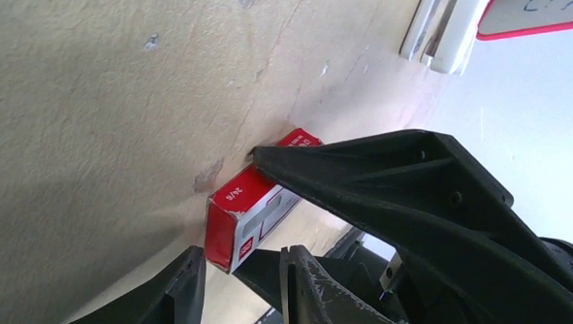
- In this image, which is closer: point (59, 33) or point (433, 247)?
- That's point (59, 33).
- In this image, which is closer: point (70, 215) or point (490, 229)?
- That's point (70, 215).
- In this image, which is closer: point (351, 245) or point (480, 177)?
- That's point (480, 177).
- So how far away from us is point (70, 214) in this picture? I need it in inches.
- Maybe 3.9 inches.
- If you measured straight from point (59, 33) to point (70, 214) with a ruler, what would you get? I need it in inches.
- Best guess: 1.8 inches.
